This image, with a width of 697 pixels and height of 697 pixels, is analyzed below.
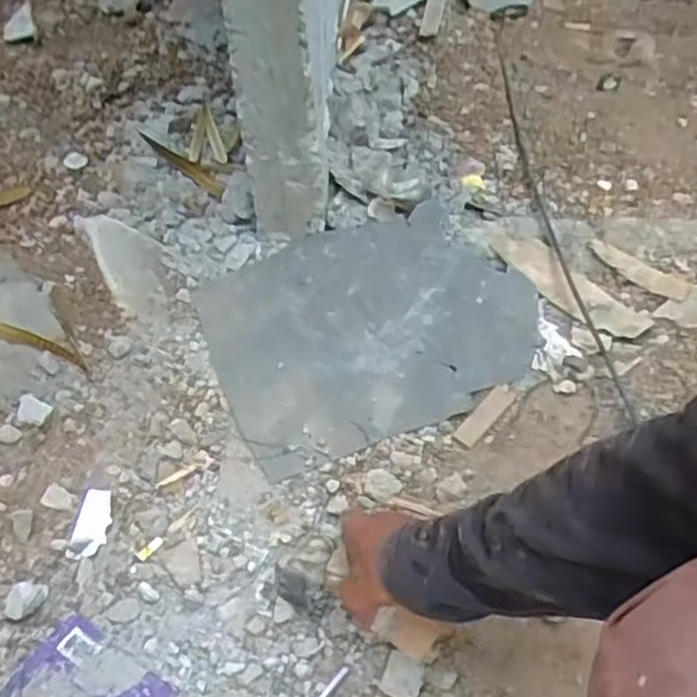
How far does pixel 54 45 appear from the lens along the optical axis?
4.155 feet

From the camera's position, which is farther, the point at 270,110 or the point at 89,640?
the point at 270,110

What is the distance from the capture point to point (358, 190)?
1.052 m

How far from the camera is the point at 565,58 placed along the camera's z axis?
4.129ft

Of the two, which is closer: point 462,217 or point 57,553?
point 57,553

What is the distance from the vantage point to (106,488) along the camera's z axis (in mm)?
787

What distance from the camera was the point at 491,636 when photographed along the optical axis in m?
0.668

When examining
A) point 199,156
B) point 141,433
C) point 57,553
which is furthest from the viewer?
point 199,156

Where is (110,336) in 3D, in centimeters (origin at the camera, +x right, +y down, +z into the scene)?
(-29.1, -1.5, 90.7)

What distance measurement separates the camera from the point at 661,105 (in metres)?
1.185

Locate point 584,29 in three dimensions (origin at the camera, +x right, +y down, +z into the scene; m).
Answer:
(0.414, -0.561, 1.302)

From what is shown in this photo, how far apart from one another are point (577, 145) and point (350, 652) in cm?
82.6

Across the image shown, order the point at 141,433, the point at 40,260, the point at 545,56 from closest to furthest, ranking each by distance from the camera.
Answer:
the point at 141,433 < the point at 40,260 < the point at 545,56

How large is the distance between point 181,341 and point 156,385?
0.069m

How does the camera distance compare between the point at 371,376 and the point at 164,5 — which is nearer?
the point at 371,376

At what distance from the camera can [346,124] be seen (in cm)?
113.9

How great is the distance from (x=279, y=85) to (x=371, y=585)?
0.539 metres

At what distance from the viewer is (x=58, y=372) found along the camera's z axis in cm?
86.6

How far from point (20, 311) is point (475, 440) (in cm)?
55.9

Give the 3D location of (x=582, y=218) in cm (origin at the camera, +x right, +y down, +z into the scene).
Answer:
(32.8, -18.1, 103.7)

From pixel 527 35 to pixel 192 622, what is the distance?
1.094 metres

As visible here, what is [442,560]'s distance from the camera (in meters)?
0.550

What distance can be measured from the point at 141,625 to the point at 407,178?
67.6 centimetres
